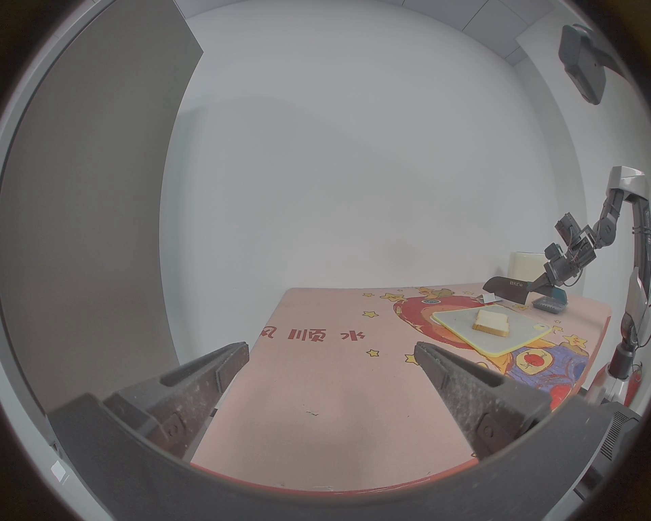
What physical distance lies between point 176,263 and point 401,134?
3.468 feet

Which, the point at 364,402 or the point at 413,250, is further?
the point at 413,250

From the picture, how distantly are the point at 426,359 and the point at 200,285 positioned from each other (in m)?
0.754

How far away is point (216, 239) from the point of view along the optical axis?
1.933 ft

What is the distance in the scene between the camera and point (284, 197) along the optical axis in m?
0.599

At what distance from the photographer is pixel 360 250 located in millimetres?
633

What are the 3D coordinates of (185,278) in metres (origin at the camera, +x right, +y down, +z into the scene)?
(-0.564, 0.076, 0.591)

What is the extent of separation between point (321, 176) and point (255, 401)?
641mm

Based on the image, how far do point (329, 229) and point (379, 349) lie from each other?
0.445 m

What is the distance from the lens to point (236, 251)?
0.600m

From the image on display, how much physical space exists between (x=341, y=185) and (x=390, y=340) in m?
0.525

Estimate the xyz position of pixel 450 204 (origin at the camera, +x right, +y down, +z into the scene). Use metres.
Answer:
(0.529, -0.237, 0.644)

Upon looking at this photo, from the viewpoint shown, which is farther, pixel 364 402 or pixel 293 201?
pixel 293 201

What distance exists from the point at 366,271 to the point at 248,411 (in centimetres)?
56.2

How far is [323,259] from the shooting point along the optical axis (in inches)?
24.66

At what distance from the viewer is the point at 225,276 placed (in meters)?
0.604

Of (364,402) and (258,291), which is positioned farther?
(258,291)

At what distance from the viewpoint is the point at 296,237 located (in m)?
0.614

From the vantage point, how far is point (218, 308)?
24.05 inches

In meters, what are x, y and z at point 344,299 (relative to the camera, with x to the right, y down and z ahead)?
(0.054, 0.118, 0.518)

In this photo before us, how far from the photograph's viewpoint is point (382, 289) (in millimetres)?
630
